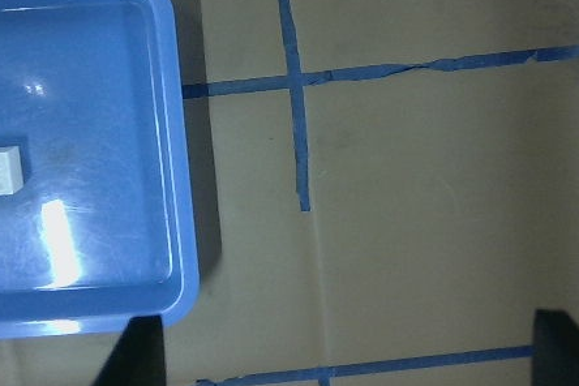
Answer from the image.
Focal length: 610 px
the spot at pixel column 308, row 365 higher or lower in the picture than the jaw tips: lower
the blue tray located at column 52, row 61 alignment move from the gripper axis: 19.4 cm to the left / 5.9 cm up
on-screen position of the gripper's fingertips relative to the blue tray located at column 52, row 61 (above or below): below
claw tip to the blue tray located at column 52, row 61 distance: 35.6 cm
